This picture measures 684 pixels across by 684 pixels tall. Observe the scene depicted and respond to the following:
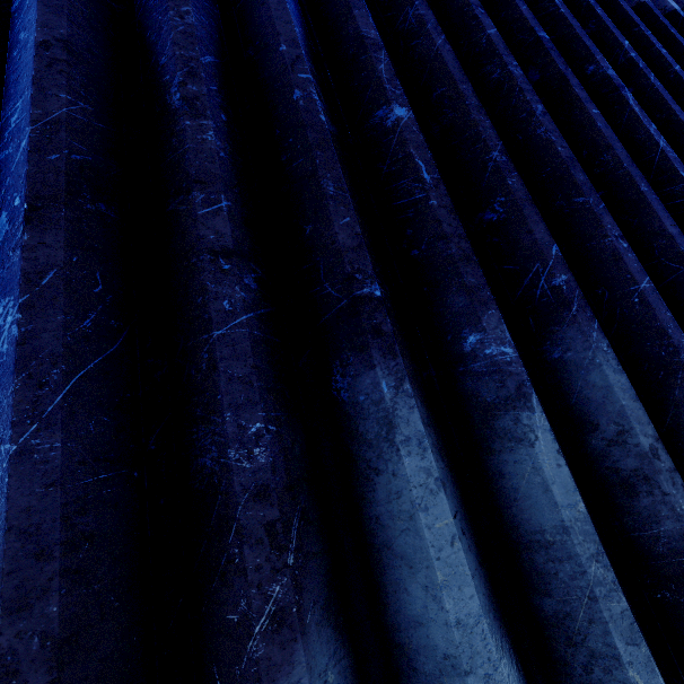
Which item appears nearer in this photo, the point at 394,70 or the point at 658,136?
the point at 394,70

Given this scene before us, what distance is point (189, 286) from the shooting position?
1.21 metres

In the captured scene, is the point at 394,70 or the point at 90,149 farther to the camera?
the point at 394,70

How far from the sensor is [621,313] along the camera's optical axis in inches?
71.2

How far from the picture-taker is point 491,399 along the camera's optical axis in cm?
136

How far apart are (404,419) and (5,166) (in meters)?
1.64

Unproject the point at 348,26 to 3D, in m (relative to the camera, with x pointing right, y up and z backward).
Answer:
(0.03, 1.82, -2.10)

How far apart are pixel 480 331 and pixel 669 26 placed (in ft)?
14.9

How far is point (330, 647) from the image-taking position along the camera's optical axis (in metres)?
0.94

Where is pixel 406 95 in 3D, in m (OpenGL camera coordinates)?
(0.38, 1.47, -2.17)

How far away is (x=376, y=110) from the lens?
1881 millimetres

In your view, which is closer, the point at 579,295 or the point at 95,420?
the point at 95,420

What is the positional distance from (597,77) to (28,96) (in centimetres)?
355

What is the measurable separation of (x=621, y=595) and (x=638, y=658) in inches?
6.2

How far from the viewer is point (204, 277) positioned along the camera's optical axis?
3.90 feet

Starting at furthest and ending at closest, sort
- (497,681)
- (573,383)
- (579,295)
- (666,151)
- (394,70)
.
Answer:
(666,151) > (394,70) > (579,295) > (573,383) > (497,681)

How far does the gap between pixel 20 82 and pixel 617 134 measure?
3.45 m

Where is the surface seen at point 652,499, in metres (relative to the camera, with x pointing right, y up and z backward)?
(1.16, -0.59, -1.36)

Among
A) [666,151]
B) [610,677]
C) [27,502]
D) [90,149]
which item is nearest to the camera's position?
[27,502]

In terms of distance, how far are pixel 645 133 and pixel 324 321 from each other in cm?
281

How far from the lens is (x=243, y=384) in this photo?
1079 millimetres

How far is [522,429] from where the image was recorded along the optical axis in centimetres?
130

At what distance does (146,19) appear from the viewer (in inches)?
68.9
